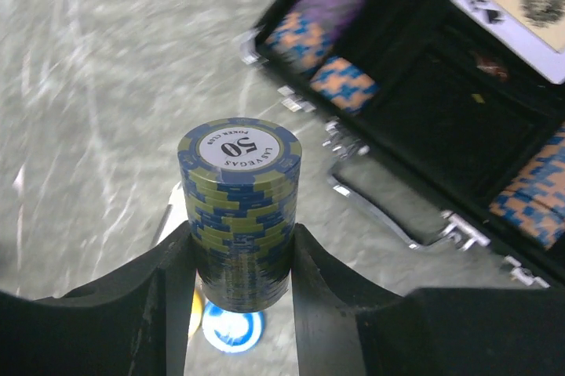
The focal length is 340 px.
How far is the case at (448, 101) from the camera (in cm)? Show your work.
True size ≈ 14.6 cm
Edges: (379, 219), (489, 33)
Size in pixels = √((489 - 379)² + (219 - 33)²) = 216 px
Depth = focal length × true size / size in pixels = 340 × 14.6 / 216 = 23.0 cm
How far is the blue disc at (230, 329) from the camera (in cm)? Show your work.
True size ≈ 4.9 cm
Edges: (202, 324), (260, 335)
Size in pixels = √((260 - 202)² + (335 - 324)²) = 59 px
Depth = focal length × true size / size in pixels = 340 × 4.9 / 59 = 28.2 cm
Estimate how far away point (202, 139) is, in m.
0.11
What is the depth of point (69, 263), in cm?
30.8
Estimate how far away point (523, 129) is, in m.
0.24
